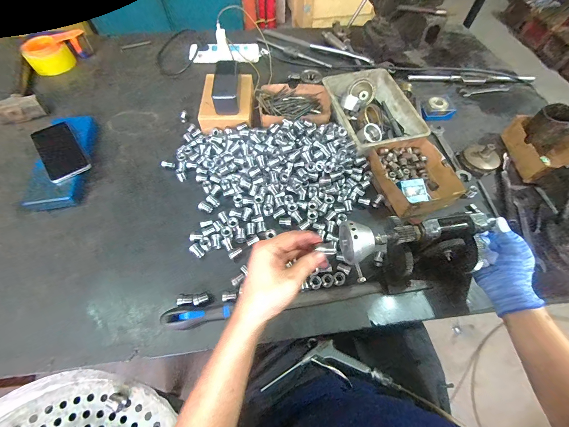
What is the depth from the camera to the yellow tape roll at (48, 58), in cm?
75.3
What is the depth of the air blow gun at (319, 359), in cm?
49.9
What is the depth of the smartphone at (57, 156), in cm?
56.4
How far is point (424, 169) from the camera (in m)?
0.527
